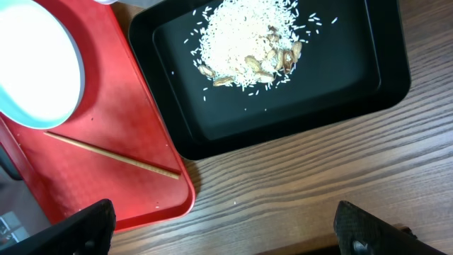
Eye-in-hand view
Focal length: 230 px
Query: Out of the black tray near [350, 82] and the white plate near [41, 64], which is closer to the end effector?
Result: black tray
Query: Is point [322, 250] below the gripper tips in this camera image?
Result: yes
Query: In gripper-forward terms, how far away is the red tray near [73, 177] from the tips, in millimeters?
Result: 248
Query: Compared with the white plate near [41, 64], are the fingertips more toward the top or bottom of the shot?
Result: bottom
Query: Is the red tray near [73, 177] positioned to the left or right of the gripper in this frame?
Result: left
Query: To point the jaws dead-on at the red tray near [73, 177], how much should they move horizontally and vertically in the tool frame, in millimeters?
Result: left 263, down 172
